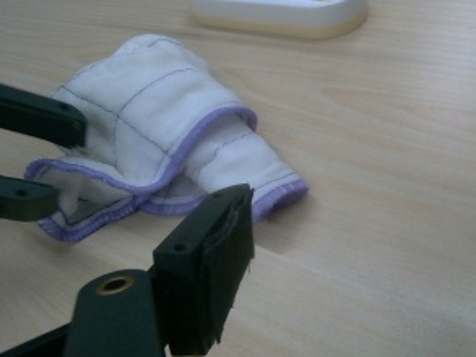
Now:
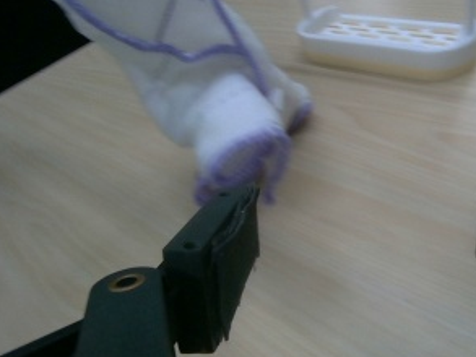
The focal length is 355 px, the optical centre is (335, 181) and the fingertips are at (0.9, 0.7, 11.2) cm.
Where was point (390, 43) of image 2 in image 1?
[279, 0]
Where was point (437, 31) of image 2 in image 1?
out of view
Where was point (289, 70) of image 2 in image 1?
[179, 35]
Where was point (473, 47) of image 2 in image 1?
[360, 3]
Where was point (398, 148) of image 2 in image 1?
[285, 106]
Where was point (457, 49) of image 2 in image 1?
[343, 4]
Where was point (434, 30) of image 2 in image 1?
out of view
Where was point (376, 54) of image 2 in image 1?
[265, 13]
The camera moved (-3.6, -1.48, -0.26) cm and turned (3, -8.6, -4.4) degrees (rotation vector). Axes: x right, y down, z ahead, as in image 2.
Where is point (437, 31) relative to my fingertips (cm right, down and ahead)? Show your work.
Same point in image 1: out of view, so can't triangulate
Depth by eye ~ 29.8 cm
Right of the camera ~ 8.7 cm
Down from the camera ~ -12.7 cm
Offset = (right, down, depth) - fingertips = (8.7, -12.7, 29.8) - (0.9, 0.7, 11.2) = (7.8, -13.4, 18.6) cm
Is that point where the fingertips would close? no
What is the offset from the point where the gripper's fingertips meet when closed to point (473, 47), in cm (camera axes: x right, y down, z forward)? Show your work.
Same point in image 1: (360, 3)
Lens distortion: small
Without the rotation = (360, 3) rotated by (-3, 8.6, 4.4) degrees = (426, 26)
Shift in x = 426 - 473 = -47 px
Pixels from centre = 426 - 335 = 91 px
Depth = (focal length * move right - pixels from centre * move ahead) / shift = (355 * (-3.6) - 91 * (-0.26)) / (-47) = (-1278 - (-23.66)) / (-47) = -1254.34 / (-47) = 26.7 cm
Right of the camera = (x - centre x) * depth / focal length = (473 - 335) * 26.7 / 355 = 10.4 cm
Down from the camera = (y - centre y) * depth / focal length = (47 - 181) * 26.7 / 355 = -10.1 cm
Offset = (right, down, depth) - fingertips = (10.4, -10.1, 26.7) - (0.9, 0.7, 11.2) = (9.5, -10.8, 15.5) cm
Is that point where the fingertips would close? no
